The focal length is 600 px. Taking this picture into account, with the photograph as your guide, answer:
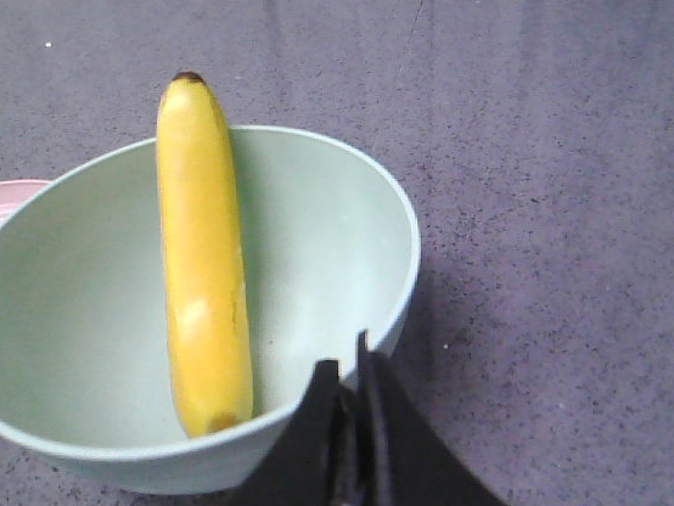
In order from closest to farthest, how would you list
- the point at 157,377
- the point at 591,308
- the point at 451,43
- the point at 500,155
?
the point at 157,377, the point at 591,308, the point at 500,155, the point at 451,43

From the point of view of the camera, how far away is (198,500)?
279 mm

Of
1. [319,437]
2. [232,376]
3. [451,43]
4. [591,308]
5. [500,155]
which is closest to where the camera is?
[319,437]

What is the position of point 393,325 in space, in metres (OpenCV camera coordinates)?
(0.021, 0.026, 0.220)

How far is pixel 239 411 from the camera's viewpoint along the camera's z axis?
27.9 centimetres

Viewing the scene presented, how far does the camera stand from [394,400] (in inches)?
3.71

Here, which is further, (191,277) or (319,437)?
(191,277)

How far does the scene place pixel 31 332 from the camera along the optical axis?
0.285 m

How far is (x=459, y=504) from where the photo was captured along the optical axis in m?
0.068

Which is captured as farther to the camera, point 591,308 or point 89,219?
point 591,308

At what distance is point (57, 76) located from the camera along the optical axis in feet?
2.025

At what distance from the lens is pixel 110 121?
54.2 cm

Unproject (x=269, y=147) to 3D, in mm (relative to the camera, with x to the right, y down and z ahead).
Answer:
(-37, -58, 330)

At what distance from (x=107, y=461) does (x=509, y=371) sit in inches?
8.04

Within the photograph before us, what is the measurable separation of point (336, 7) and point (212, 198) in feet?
1.530

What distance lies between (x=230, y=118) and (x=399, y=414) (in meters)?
0.472

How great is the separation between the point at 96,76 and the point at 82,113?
75mm

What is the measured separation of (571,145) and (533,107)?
0.202ft

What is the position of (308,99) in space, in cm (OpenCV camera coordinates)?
(-2.6, -14.0, 54.2)

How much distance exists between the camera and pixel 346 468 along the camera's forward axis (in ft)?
0.303

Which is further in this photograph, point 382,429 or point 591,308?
point 591,308

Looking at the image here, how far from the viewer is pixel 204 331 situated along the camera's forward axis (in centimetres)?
28.6

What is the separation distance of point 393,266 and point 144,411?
0.142m
